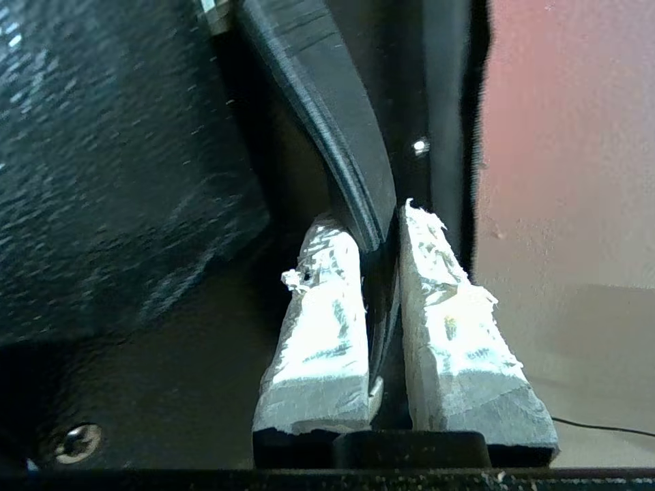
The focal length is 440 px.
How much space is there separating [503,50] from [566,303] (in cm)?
24.3

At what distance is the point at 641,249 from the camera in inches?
13.79

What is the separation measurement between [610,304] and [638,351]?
5.5 cm

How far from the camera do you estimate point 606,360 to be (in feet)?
1.388

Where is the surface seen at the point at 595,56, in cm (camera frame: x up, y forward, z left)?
(13.4, 30.3, -19.0)

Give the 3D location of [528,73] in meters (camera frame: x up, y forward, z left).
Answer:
(0.133, 0.336, -0.156)

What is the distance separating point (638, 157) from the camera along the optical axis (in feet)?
1.046

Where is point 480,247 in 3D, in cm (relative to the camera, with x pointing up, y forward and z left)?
(-0.2, 44.8, -15.8)

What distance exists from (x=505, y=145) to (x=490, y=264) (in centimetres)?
13.2

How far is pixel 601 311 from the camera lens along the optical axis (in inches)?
15.75

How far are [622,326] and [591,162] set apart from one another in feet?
0.535

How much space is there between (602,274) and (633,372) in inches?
4.45

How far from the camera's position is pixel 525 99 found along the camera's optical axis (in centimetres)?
34.7

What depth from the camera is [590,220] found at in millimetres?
365

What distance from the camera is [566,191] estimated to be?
36.5cm

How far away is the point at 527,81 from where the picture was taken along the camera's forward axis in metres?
0.340

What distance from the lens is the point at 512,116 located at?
0.360 meters

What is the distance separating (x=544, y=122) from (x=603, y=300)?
0.174 m
